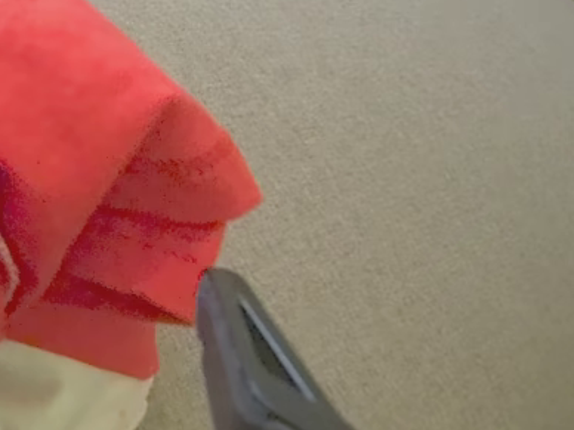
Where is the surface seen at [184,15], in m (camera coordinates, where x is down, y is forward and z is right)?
(-0.109, 0.404, -0.053)

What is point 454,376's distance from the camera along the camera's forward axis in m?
0.366

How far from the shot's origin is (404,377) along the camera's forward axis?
0.345m

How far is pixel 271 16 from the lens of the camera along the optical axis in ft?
1.498

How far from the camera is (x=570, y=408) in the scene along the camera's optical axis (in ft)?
1.346

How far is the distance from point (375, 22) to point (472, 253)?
7.18 inches

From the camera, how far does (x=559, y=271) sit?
1.549ft

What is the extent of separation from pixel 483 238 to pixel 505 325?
0.053 m

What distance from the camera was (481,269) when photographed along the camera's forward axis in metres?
0.426

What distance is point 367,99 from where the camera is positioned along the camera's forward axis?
0.461 metres

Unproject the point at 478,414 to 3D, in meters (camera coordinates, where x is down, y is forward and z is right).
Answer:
(0.086, 0.363, 0.078)

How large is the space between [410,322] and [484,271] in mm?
77

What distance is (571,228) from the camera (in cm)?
50.9

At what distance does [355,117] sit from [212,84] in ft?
0.310

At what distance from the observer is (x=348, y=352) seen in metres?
0.331

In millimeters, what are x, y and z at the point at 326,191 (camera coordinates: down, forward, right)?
(-11, 386, 18)
